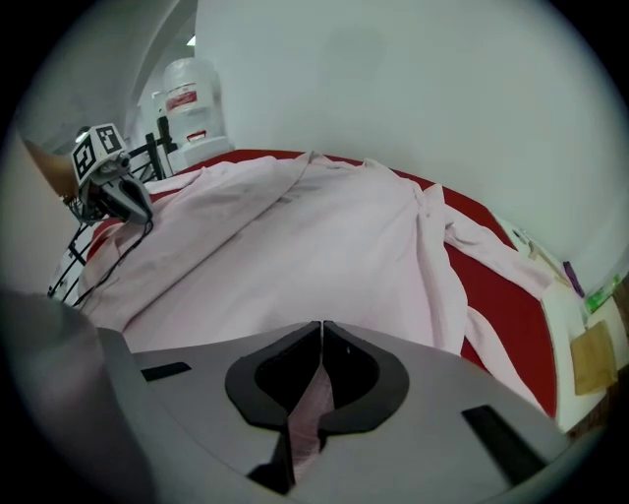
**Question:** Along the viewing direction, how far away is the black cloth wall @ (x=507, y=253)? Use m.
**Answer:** not visible

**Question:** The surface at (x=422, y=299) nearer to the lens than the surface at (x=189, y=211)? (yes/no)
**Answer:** yes

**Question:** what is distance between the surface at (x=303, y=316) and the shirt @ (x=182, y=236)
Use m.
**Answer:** 0.206

